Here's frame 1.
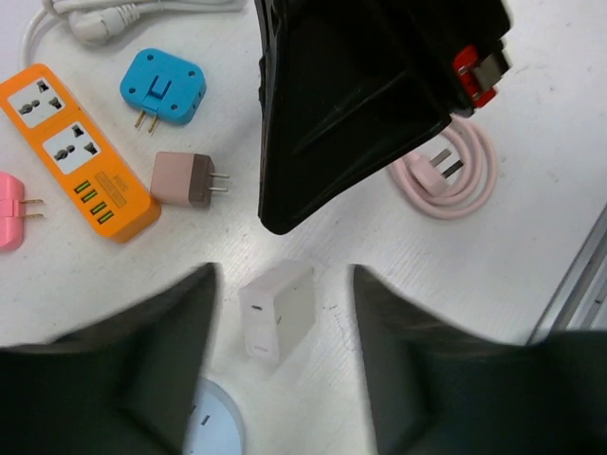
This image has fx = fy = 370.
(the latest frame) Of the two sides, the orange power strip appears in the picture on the left.
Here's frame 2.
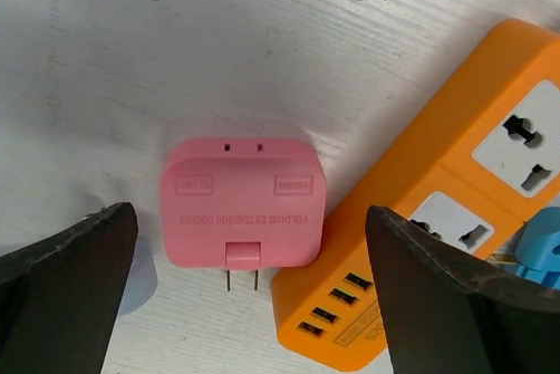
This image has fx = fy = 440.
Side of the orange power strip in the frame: right.
